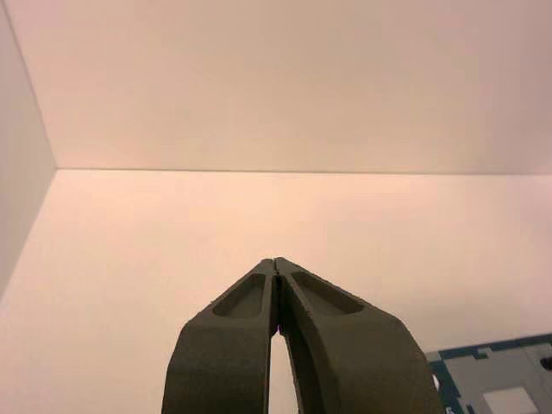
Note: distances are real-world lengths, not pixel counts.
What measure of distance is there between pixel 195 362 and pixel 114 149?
2.001ft

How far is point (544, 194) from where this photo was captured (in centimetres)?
71.3

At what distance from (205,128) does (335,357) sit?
565 mm

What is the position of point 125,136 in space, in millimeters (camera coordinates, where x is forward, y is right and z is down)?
(594, -246, -115)

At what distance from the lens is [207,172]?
651 mm

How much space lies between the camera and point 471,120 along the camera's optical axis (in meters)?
0.650

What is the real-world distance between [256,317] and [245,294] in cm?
1.5

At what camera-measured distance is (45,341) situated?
0.400 meters

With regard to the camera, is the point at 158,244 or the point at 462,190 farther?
the point at 462,190

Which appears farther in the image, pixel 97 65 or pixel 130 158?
pixel 130 158

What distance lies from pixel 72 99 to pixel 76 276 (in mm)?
267

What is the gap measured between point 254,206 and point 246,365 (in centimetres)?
53.8

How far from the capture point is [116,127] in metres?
0.579

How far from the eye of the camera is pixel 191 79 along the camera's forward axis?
543mm

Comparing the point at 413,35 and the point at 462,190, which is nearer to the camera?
the point at 413,35

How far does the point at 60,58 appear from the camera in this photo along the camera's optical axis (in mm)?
499

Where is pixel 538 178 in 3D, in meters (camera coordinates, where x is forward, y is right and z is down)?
(0.747, 0.501, -0.055)

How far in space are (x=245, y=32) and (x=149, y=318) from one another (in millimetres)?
395

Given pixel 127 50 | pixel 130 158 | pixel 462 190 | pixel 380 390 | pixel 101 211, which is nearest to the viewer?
pixel 380 390

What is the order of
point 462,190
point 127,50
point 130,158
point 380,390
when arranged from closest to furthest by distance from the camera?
point 380,390, point 127,50, point 130,158, point 462,190

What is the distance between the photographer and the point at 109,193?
0.586m

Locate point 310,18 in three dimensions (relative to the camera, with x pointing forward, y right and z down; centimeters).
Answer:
(50.7, 4.6, -25.4)

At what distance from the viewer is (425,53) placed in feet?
1.827
